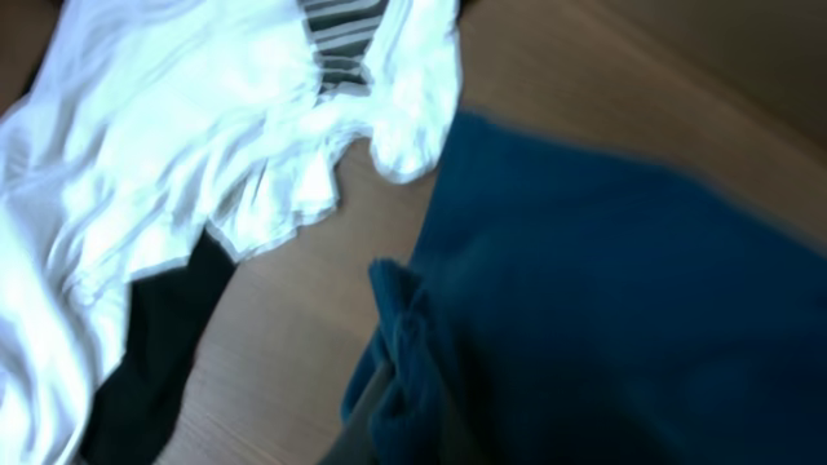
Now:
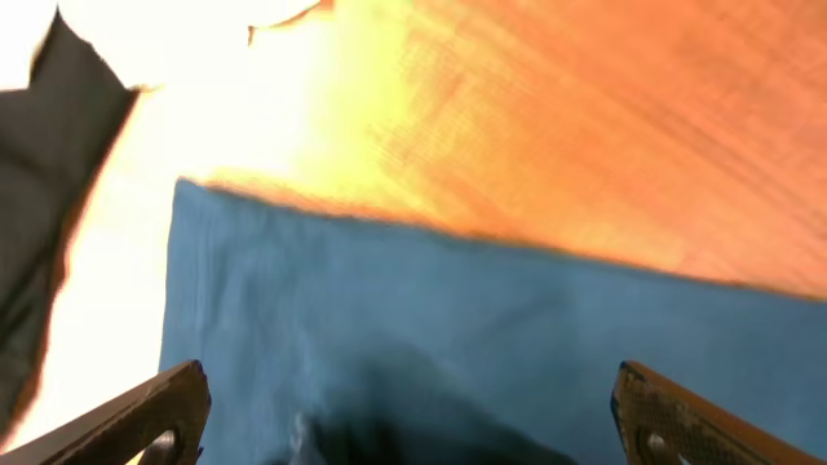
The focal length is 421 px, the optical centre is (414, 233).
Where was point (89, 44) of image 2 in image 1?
[218, 240]
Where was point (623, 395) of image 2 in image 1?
on the gripper
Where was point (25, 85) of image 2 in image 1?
[185, 264]
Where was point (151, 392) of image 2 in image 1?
on the gripper
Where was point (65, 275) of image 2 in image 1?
[194, 364]
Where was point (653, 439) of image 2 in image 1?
on the gripper
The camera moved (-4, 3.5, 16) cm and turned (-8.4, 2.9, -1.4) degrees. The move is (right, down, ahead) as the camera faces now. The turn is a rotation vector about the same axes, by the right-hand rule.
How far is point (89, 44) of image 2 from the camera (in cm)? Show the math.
In image 1: (218, 240)
Lens distortion: small
Without the rotation = (218, 240) rotated by (8.4, -2.9, 1.4) degrees = (190, 172)
Shift in y = 172 − 44 = 128 px
Pixels from centre = 172 − 233 = -61 px
Depth = (focal length × move down − pixels from centre × move ahead) ÷ shift = (421 × 3.5 − (-61) × 16) ÷ 128 = (1473.5 − (-976)) ÷ 128 = 2449.5 ÷ 128 = 19.1 cm
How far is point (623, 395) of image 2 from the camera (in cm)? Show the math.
In image 1: it moves with the camera, so can't triangulate
Estimated depth ≈ 9.1 cm
